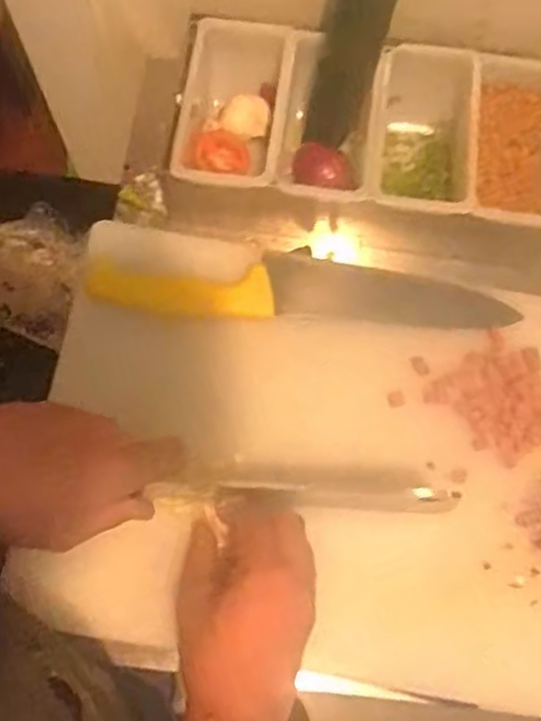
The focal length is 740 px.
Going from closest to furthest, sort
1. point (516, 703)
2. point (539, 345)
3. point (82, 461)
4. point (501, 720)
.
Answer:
point (82, 461), point (516, 703), point (539, 345), point (501, 720)

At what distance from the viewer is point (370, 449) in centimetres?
54.2

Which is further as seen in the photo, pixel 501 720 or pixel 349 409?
pixel 501 720

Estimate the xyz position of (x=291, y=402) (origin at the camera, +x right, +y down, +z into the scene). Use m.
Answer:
(0.015, 0.030, 0.545)

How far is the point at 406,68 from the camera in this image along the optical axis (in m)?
0.57

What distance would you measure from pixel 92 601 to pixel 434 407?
0.905ft

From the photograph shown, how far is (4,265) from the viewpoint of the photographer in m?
0.89

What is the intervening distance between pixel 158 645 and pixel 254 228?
12.45 inches

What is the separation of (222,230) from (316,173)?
9.6 centimetres

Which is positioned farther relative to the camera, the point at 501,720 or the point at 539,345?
the point at 501,720

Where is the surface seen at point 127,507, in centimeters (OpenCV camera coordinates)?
(-8.7, 8.9, 45.5)

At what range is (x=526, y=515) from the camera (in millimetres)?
528

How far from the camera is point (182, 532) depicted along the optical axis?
1.709 feet

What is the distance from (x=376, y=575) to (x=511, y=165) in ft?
1.05

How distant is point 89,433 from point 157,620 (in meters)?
0.16

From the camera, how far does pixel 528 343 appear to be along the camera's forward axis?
1.831 feet

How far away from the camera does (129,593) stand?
0.51m

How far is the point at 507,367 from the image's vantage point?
55.3 cm

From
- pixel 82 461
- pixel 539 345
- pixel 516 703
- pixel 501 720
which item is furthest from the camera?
pixel 501 720

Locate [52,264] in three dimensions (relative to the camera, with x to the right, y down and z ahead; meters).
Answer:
(-0.272, -0.121, 0.921)

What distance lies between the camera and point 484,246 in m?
0.60

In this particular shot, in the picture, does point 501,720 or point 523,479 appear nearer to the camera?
point 523,479

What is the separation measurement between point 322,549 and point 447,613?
9.4 cm
